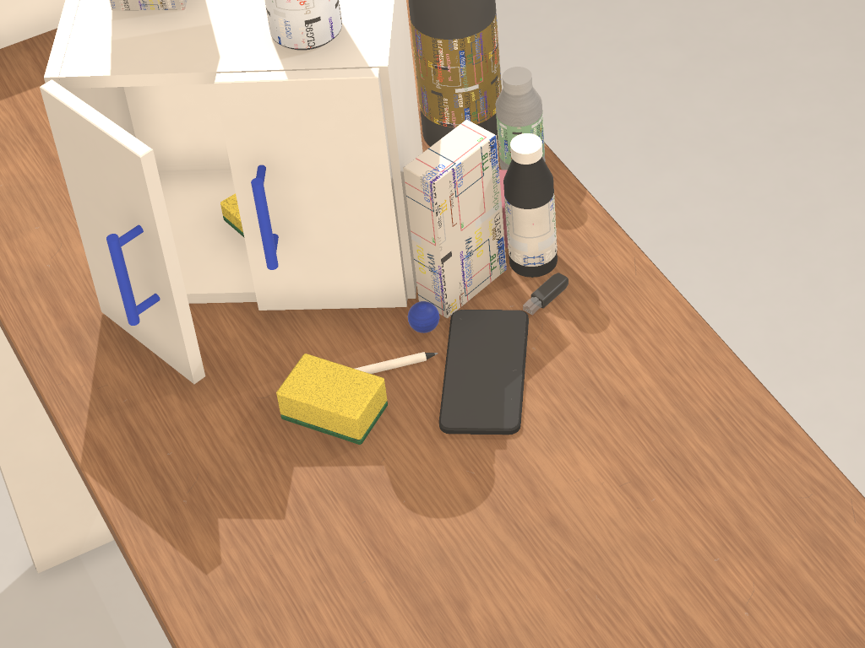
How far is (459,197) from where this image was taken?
1.934 metres

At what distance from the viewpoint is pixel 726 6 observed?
3761mm

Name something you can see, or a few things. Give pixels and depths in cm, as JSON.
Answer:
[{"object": "bottle", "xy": [530, 209], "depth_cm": 198.3}, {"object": "ball", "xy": [423, 316], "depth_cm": 198.4}]

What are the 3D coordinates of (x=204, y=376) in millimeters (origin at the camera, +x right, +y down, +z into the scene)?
(-219, 51, 1983)

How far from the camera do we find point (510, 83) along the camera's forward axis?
2.080 metres

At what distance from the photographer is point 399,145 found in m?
1.922

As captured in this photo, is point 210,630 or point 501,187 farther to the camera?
point 501,187

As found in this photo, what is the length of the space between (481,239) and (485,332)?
0.091 metres

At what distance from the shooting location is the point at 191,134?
84.57 inches

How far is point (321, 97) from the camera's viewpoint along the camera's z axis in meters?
1.843

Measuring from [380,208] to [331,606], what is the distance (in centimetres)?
38.5

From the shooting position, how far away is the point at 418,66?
212.9cm

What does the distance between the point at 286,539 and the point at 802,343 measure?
1501 millimetres

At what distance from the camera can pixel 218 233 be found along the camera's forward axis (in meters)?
2.110

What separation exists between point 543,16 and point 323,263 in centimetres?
188.6

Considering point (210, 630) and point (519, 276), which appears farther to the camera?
point (519, 276)

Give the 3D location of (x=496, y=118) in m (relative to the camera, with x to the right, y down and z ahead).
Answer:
(0.067, -0.216, 2.173)

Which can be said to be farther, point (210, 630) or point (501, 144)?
point (501, 144)
